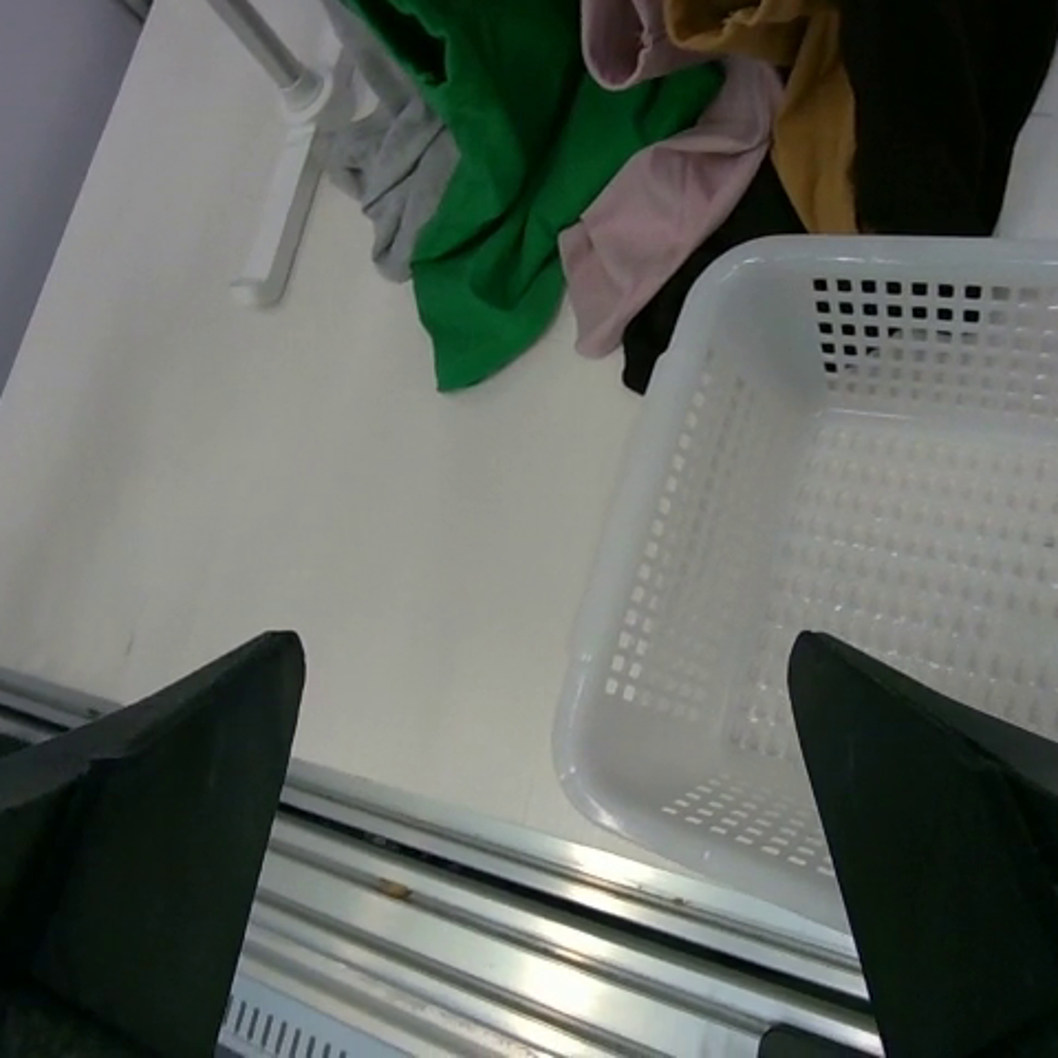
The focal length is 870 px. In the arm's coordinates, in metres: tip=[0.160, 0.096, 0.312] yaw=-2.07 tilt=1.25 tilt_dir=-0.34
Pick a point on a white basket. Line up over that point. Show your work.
White basket: pixel (957, 457)
Spot straight below the gripper: (825, 770)
Error right in the image ≈ 0.079 m
Error up in the image ≈ 0.146 m
Image right, in the arm's axes = (cos(yaw), sin(yaw)) = (cos(-2.07), sin(-2.07)) = (-0.479, -0.878)
Image up, in the arm's axes = (-sin(yaw), cos(yaw)) = (0.878, -0.479)
Move = error right * image right + error up * image up = 0.079 * (-0.479, -0.878) + 0.146 * (0.878, -0.479) = (0.090, -0.139) m
New position = tip + move = (0.160, 0.096) + (0.090, -0.139) = (0.250, -0.043) m
Length of the move = sqrt(0.090^2 + (-0.139)^2) = 0.166 m
Lined up already (within 0.02 m)? 0.166 >= 0.02, so no
